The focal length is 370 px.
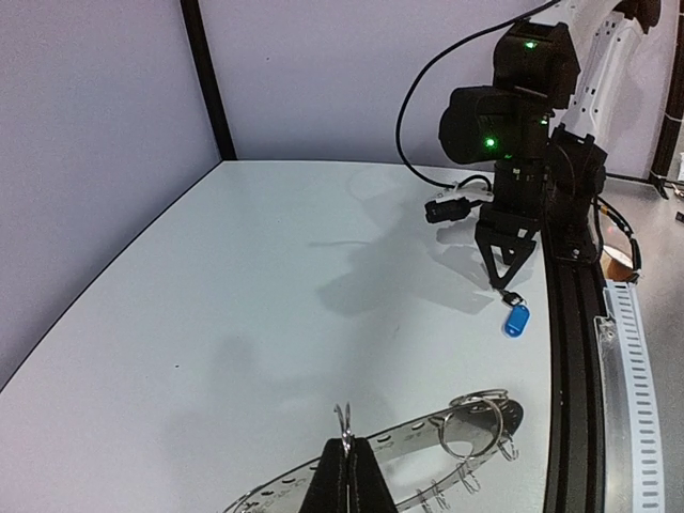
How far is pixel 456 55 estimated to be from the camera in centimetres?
58.5

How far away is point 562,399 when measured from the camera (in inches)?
11.65

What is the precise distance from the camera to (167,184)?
0.748 metres

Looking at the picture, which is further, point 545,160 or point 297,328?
point 297,328

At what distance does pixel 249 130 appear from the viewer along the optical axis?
0.859m

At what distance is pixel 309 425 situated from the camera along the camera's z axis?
0.327 metres

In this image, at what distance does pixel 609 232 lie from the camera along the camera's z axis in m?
0.464

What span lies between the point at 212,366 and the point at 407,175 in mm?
484

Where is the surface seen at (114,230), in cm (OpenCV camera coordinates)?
(-43.0, -5.5, 63.1)

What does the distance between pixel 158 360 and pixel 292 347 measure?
17.4 centimetres

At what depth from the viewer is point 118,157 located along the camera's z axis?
0.609 meters

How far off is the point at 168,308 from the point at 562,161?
0.577 m

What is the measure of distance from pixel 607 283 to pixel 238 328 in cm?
48.5

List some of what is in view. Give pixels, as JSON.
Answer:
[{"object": "perforated grey disc", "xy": [417, 440]}]

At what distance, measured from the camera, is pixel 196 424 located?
0.337 m

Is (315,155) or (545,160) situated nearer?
(545,160)

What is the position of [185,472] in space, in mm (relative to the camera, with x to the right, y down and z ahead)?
(-145, 209, 295)

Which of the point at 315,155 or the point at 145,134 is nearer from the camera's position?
the point at 145,134
